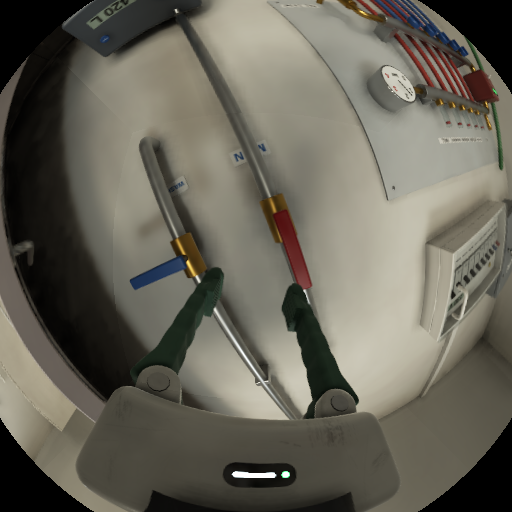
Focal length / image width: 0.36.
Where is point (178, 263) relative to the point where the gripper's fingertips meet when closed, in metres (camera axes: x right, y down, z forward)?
(-0.093, -0.025, 0.038)

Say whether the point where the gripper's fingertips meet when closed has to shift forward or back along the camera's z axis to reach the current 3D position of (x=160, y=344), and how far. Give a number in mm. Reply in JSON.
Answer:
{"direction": "back", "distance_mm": 100}

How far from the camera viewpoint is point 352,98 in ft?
0.676

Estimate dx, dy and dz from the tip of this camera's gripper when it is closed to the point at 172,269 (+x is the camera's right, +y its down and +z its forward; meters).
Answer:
(-0.103, -0.018, 0.040)

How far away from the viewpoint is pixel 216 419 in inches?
1.50

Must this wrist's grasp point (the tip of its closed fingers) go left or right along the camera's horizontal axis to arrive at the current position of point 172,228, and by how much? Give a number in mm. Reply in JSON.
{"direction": "left", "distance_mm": 114}

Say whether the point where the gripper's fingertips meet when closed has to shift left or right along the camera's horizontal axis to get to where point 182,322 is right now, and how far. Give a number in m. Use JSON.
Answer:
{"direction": "left", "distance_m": 0.040}

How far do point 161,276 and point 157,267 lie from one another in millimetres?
13

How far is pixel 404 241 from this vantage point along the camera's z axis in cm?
28.6

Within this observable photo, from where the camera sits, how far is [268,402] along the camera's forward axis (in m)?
0.431

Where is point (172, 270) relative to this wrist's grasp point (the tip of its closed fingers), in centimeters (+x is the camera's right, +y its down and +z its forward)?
(-10.3, -1.6, 4.0)

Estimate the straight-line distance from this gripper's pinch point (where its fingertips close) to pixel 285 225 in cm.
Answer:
8.0

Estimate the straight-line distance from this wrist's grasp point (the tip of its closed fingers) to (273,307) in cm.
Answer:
16.7

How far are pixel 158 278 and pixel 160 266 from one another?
1.8 cm

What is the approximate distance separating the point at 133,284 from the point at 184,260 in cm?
9.6

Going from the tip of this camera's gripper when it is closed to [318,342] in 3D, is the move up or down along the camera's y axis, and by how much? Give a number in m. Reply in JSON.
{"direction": "down", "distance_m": 0.020}

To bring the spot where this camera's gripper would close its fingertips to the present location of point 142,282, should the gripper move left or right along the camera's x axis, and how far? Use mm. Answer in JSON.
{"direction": "left", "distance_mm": 157}

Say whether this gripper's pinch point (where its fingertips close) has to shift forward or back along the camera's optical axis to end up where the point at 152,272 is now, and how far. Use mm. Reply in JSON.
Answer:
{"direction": "forward", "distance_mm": 42}

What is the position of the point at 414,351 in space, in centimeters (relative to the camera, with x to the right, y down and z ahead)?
(53.6, 32.3, 39.0)

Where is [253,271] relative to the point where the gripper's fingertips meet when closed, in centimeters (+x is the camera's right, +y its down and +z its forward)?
(-0.2, -0.9, 13.2)
